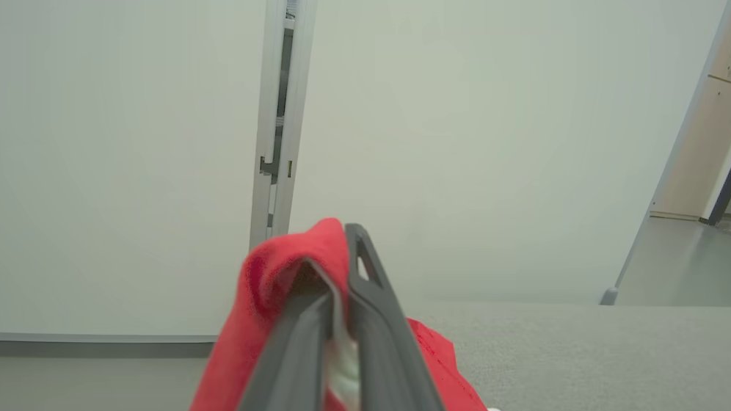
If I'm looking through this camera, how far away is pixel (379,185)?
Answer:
77.7 centimeters
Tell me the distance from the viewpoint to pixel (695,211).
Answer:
300.0 centimeters
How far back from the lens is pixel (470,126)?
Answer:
78.8 centimeters
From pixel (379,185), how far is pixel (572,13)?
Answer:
52.7 centimeters
